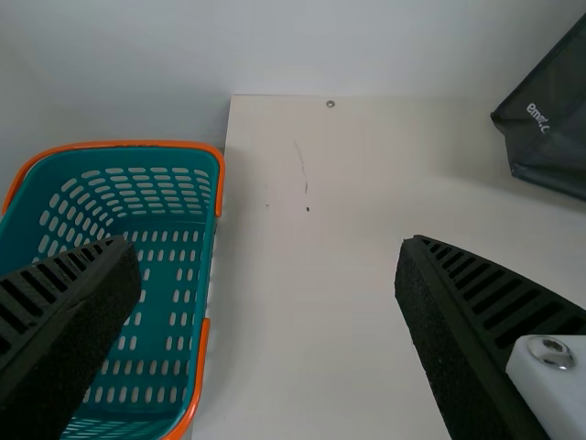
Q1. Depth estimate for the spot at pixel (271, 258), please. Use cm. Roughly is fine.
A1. Somewhere near 48 cm.

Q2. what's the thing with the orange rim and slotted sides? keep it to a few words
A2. A teal plastic basket

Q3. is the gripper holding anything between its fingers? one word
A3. No

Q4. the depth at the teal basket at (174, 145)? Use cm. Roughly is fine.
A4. That's 52 cm.

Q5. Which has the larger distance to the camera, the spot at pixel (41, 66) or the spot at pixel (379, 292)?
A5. It would be the spot at pixel (41, 66).

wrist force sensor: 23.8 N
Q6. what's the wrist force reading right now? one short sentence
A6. The wrist force sensor reads 23.8 N.

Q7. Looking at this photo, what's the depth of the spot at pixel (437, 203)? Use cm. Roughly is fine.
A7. 52 cm or so.

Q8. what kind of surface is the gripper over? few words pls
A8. Plain white tabletop

